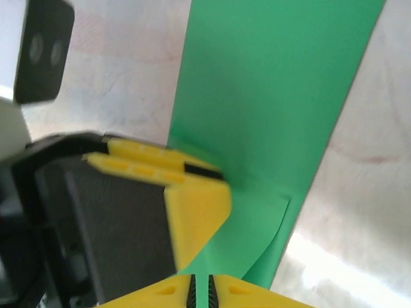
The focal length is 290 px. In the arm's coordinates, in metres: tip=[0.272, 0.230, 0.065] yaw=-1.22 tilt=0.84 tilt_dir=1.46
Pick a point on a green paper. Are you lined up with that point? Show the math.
Green paper: at (275, 96)
Going straight down, the gripper lands at: (290, 244)
Error right in the image ≈ -0.008 m
Error up in the image ≈ 0.066 m
Image right, in the arm's axes = (cos(yaw), sin(yaw)) = (cos(-1.22), sin(-1.22)) = (0.344, -0.939)
Image up, in the arm's axes = (-sin(yaw), cos(yaw)) = (0.939, 0.344)
Move = error right × image right + error up × image up = -0.008 × (0.344, -0.939) + 0.066 × (0.939, 0.344) = (0.059, 0.030) m
Goal = tip + move = (0.272, 0.230) + (0.059, 0.030) = (0.331, 0.260) m
Distance to move = √(0.059² + 0.030²) = 0.066 m
Lined up (within 0.02 m)? 0.066 ≥ 0.02, so no
